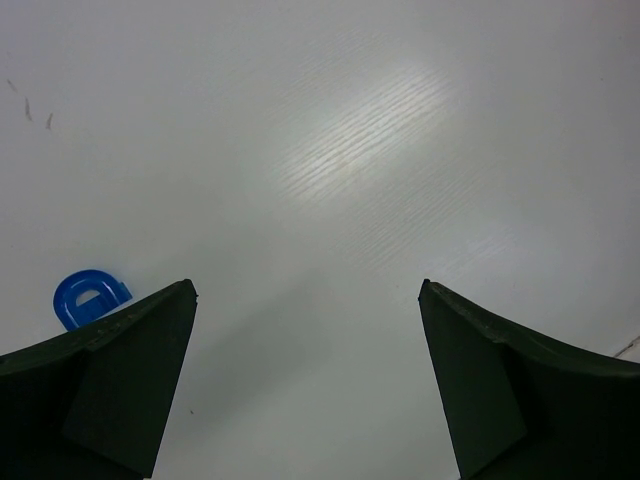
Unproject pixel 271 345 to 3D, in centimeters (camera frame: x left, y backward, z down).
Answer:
(4.5, -33.5, 9.0)

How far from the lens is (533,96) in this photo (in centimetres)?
35.3

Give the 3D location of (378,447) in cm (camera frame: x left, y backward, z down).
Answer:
(-5.0, -35.4, 18.8)

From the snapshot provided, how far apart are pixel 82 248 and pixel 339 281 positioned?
0.210m

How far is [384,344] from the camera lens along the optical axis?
349 millimetres

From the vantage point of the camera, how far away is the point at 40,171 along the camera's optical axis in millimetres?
302

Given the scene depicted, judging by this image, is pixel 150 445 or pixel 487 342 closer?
pixel 487 342

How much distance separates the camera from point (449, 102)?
342 mm

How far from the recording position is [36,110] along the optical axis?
0.299m

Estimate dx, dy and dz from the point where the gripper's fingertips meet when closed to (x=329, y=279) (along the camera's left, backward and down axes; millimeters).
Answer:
(-12, -189, 15)

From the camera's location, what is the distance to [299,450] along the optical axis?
344mm

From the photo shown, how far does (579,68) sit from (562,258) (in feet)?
0.577

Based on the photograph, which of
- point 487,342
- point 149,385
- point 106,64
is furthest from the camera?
point 106,64

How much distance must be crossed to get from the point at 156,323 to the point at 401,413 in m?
0.299

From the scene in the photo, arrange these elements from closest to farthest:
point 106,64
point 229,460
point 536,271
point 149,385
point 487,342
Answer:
point 487,342, point 149,385, point 106,64, point 229,460, point 536,271

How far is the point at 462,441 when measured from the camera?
0.107m

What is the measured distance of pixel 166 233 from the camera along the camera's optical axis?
31.8cm

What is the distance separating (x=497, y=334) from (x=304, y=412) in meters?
0.290

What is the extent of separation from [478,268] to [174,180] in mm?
275

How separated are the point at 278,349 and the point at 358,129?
0.656 feet

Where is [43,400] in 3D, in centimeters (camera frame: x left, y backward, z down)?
(5.1, -7.0, 2.9)

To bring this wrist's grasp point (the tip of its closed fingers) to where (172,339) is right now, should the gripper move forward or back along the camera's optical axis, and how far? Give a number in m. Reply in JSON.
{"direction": "back", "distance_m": 0.021}

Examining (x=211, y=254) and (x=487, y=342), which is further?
(x=211, y=254)

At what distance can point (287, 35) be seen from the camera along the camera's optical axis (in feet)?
1.048

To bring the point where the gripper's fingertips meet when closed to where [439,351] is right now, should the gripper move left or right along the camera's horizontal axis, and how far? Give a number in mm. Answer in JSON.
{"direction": "right", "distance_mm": 44}

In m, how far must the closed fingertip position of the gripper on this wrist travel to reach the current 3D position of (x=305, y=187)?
0.192
